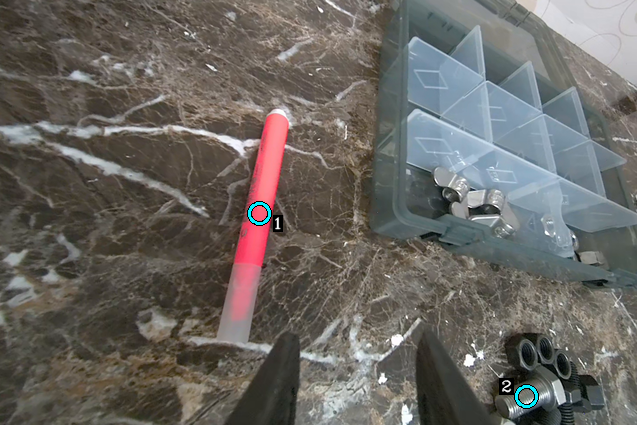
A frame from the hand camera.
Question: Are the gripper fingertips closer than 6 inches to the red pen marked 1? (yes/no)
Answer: Yes

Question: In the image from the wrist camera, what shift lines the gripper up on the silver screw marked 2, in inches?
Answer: 4.8 inches to the right / 5.2 inches down

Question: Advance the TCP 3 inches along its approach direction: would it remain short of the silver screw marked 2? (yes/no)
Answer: No

